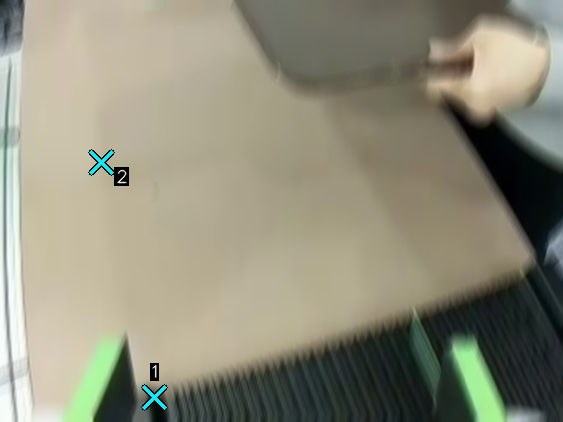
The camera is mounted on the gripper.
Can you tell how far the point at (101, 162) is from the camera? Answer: 75 centimeters
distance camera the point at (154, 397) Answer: 54 centimeters
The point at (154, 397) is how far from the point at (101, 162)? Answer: 35 centimeters
